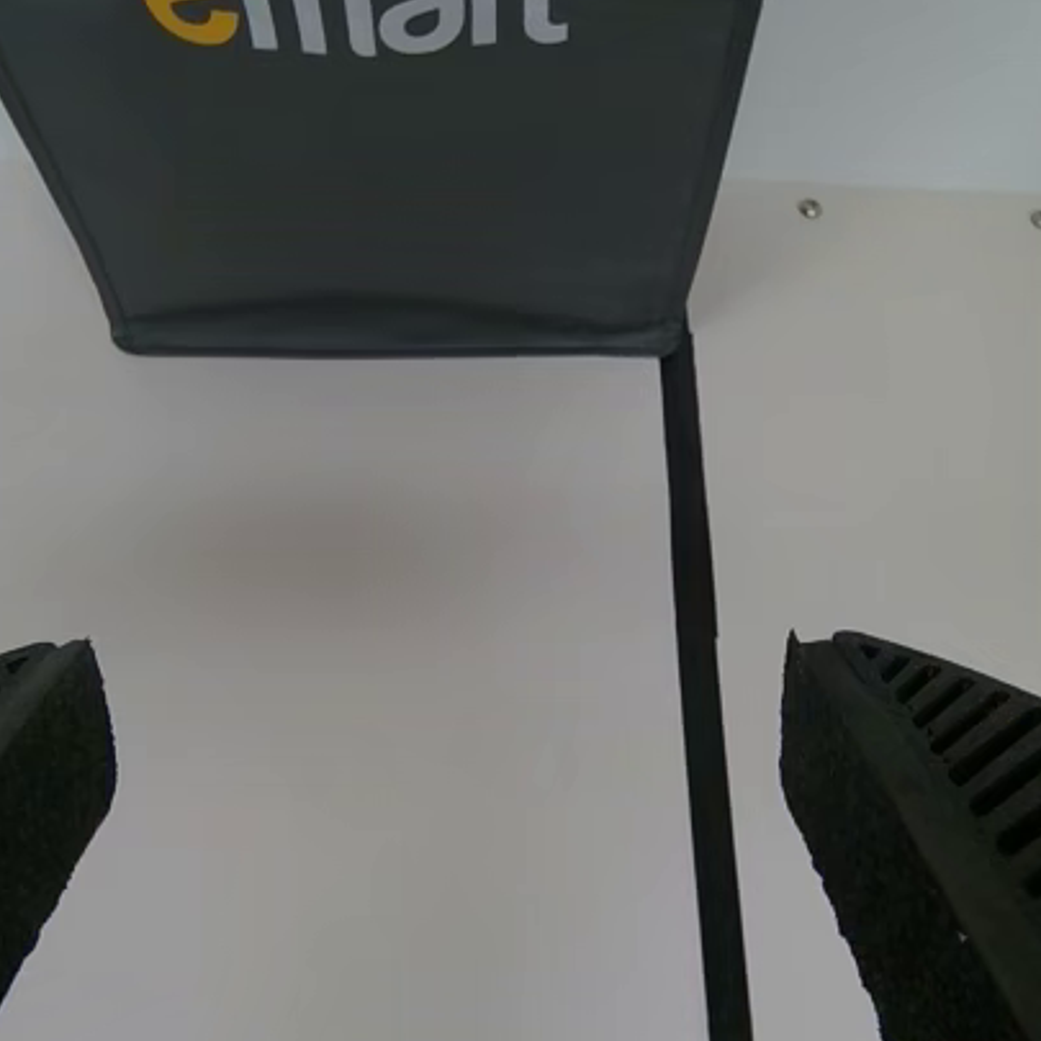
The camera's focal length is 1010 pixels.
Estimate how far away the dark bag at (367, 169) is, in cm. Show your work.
Real span ≈ 28.8 cm
Opposite edges: (42, 169), (718, 169)
Apparent span = 718 − 42 = 676 px
Distance = focal length × real span / apparent span = 1010 × 28.8 / 676 = 43.0 cm
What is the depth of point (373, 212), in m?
0.440
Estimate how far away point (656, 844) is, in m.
0.431
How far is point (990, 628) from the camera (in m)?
0.482
